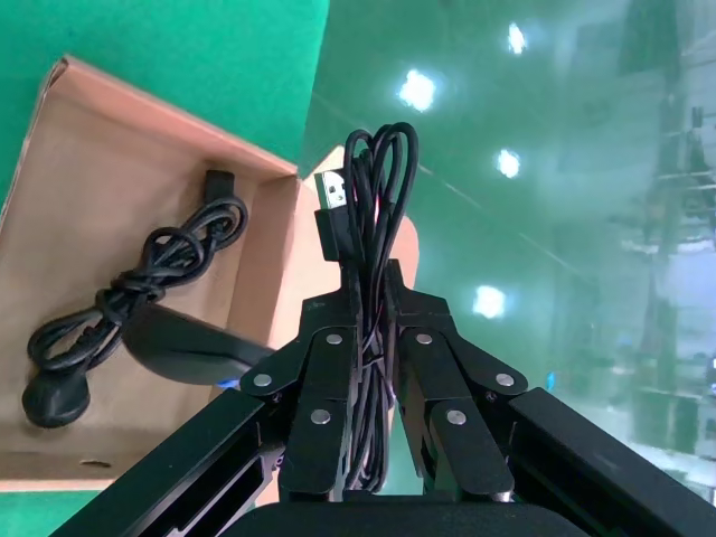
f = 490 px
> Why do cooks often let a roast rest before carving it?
Resting helps the meat keep more of its juices when it is cut.
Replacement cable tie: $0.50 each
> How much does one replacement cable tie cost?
$0.50
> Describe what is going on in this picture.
A gripper is holding a bundled cable with a metal-tipped plug. To the left is an open cardboard box with another bundled cable and a smooth dark object inside. Bright lights are reflected in the shiny floor, and the background is blurry.
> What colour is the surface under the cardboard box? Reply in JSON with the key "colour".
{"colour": "green"}
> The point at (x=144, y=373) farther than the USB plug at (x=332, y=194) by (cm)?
19.4
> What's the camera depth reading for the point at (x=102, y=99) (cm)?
30.5
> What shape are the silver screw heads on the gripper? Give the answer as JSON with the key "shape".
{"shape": "round"}
